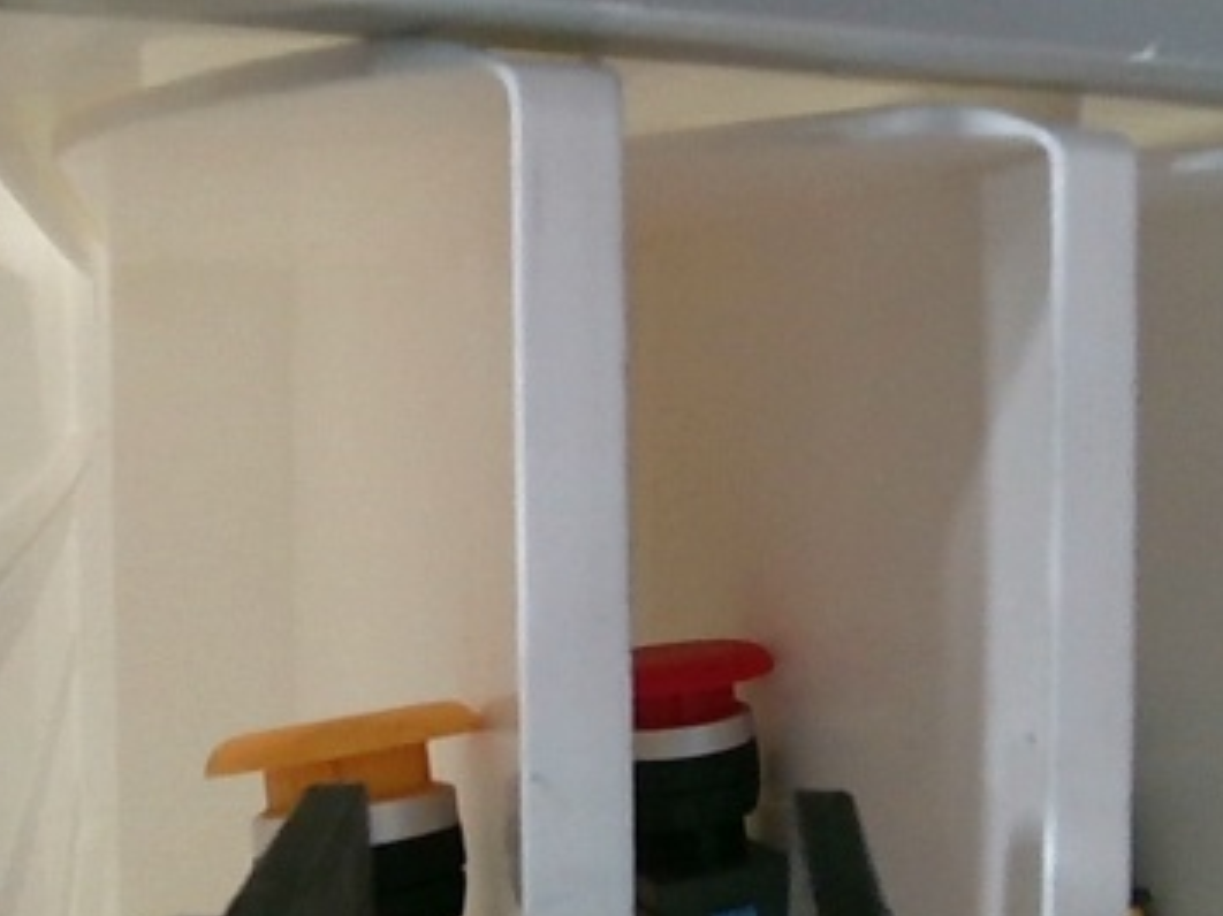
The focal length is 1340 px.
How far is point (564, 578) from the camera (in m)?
0.135
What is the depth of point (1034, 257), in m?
0.162
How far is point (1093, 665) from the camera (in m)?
0.161
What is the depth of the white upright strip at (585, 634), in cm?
14.1
